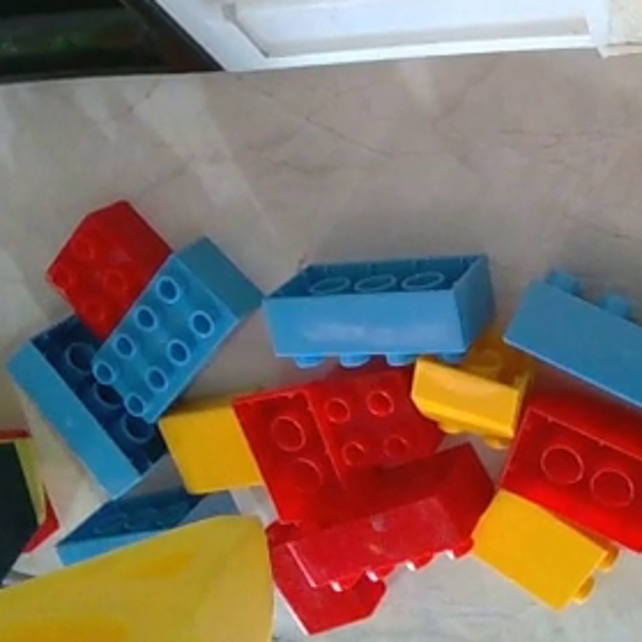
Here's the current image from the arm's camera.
Operator: Fingers open to 20 millimetres. Is the small red plastic brick located at <111, 254> narrow enough for them?
a) Yes
b) No
Robot: b
Operator: Is the red lego located at <597, 461> positioned on the right or on the left of the small red plastic brick located at <111, 254>, as seen in the image?
a) left
b) right
Robot: b
Operator: To head to the small red plastic brick located at <111, 254>, should the red lego located at <597, 461> move down or up in the image?
a) up
b) down
Robot: a
